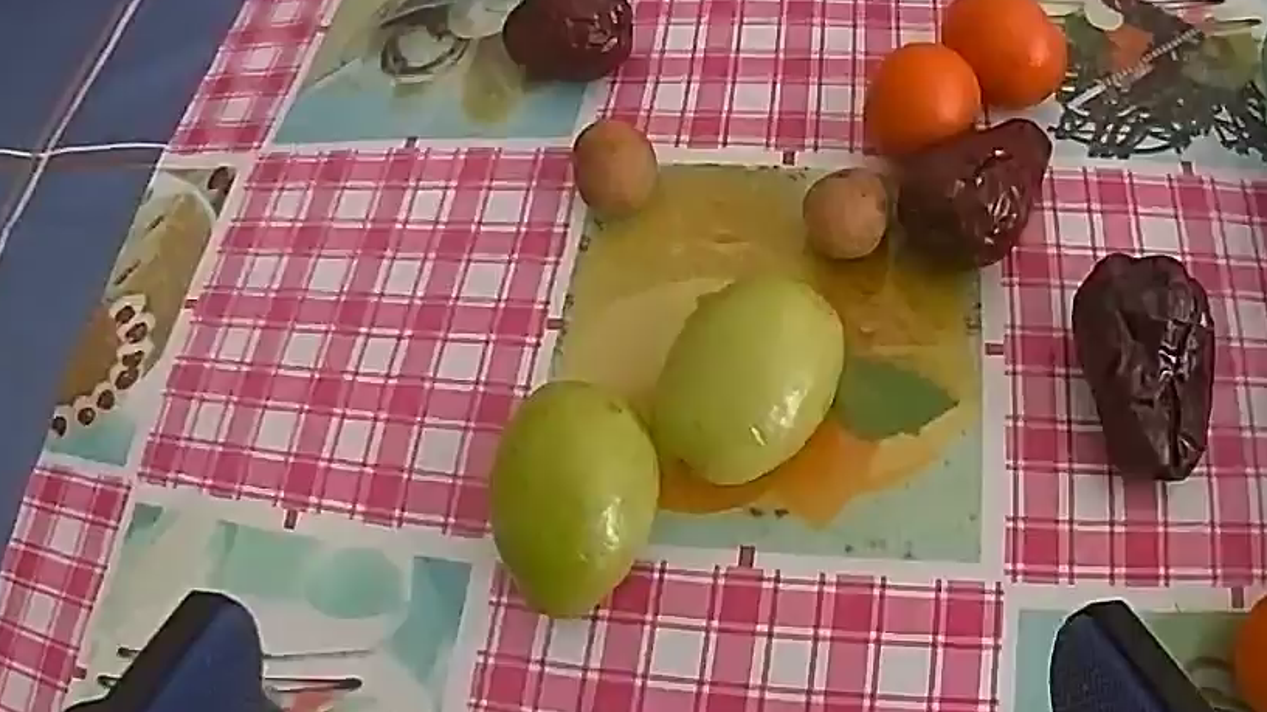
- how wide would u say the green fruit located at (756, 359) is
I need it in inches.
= 1.5
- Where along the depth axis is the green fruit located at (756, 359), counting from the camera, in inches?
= 8.3
